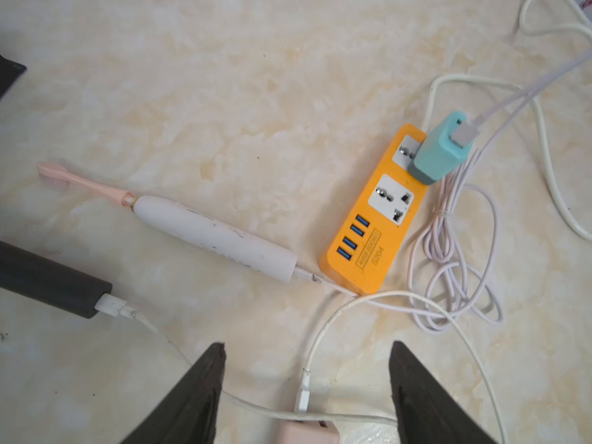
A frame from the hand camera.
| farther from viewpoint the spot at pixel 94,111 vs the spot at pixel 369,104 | The spot at pixel 369,104. |
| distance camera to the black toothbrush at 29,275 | 6.9in. |
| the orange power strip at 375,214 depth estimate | 8.2in. |
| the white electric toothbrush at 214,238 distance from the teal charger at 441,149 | 7.3in. |
